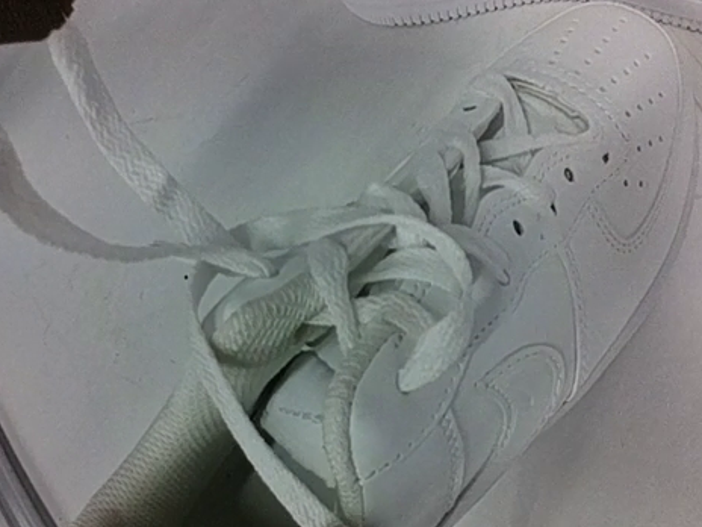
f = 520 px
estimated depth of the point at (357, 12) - 264 millimetres
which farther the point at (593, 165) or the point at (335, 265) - the point at (593, 165)
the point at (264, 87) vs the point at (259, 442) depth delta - 181 millimetres
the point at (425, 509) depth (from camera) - 104 millimetres
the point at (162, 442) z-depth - 121 millimetres
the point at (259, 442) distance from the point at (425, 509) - 40 millimetres
